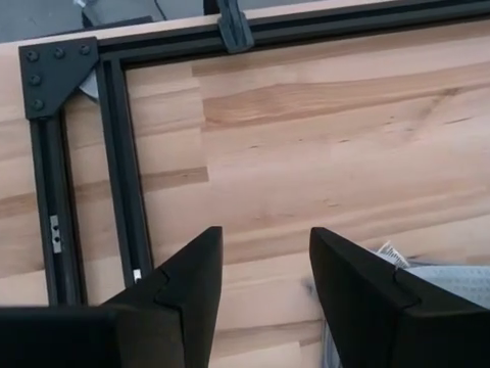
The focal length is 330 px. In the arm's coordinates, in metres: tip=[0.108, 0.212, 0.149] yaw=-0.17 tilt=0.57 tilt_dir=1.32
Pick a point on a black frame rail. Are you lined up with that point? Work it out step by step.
Black frame rail: at (118, 174)
Going straight down, the gripper lands at: (242, 254)
Offset right in the image: about -0.094 m
Offset up in the image: about 0.060 m
Image right, in the arm's axes = (cos(yaw), sin(yaw)) = (cos(-0.17), sin(-0.17)) = (0.986, -0.169)
Image up, in the arm's axes = (-sin(yaw), cos(yaw)) = (0.169, 0.986)
Move = offset right * image right + offset up * image up = -0.094 * (0.986, -0.169) + 0.060 * (0.169, 0.986) = (-0.083, 0.075) m
Goal = tip + move = (0.108, 0.212) + (-0.083, 0.075) = (0.025, 0.287) m
Distance to move = sqrt((-0.083)^2 + 0.075^2) = 0.112 m
Lined up (within 0.02 m)? 0.112 >= 0.02, so no
